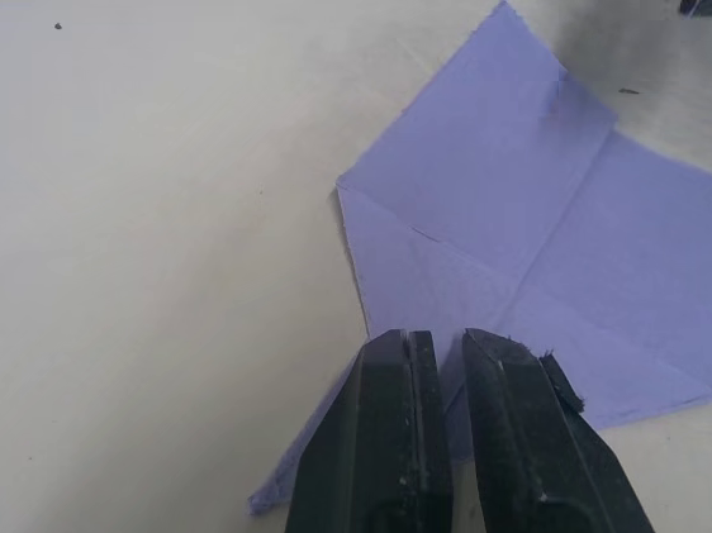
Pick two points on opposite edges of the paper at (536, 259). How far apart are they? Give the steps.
Actual size ≈ 9.8 cm
Edge pixels: (390, 127), (694, 403)
Size in the image = sqrt((694 - 390)^2 + (403 - 127)^2) = 411 px
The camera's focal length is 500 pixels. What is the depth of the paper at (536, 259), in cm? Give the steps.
Distance = focal length * actual size / size in the image = 500 * 9.8 / 411 = 11.9 cm
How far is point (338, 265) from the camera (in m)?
0.11
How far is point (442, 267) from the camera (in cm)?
11.4
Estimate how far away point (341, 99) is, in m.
0.14
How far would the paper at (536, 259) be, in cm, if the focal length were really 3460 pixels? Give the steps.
Distance = focal length * actual size / size in the image = 3460 * 9.8 / 411 = 82.5 cm
